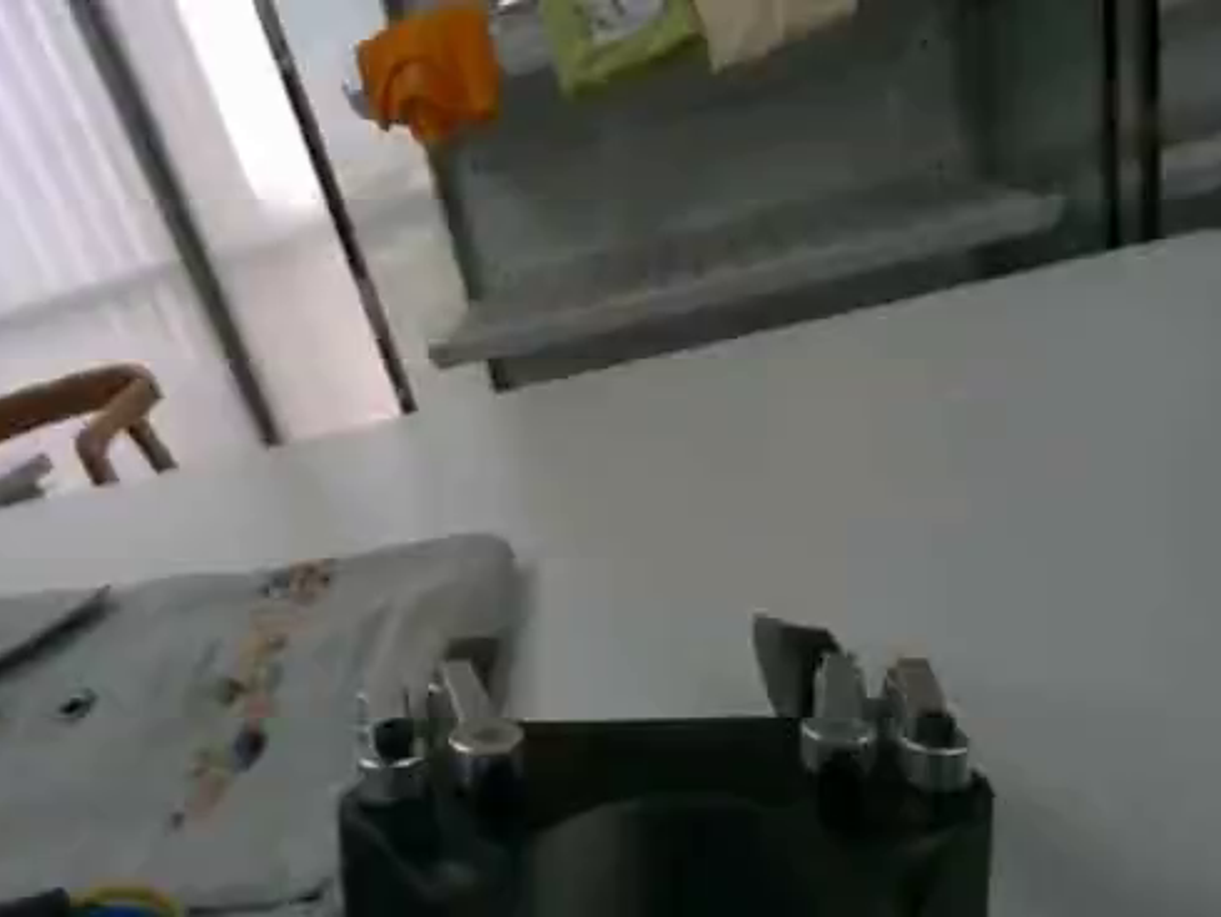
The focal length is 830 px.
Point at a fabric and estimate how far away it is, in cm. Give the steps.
Pixel: (427, 66)
Opposite edges: (365, 93), (496, 62)
Span in pixels = √((496 − 365)² + (93 − 62)²) = 135 px
True span ≈ 18.7 cm
Depth = focal length × true span ÷ span in pixels = 830 × 18.7 ÷ 135 = 115.0 cm
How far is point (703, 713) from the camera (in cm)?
27.1
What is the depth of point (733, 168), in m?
1.452
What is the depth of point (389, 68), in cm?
108.8
